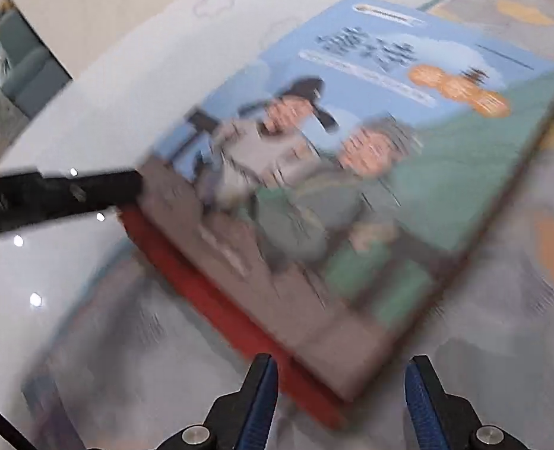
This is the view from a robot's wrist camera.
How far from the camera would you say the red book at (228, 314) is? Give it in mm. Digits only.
141
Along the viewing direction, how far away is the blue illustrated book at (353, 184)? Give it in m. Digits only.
0.147
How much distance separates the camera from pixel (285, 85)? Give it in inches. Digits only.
7.5
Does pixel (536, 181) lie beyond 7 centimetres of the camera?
yes
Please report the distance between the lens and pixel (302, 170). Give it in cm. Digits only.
15.8
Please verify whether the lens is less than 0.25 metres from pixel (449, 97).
yes
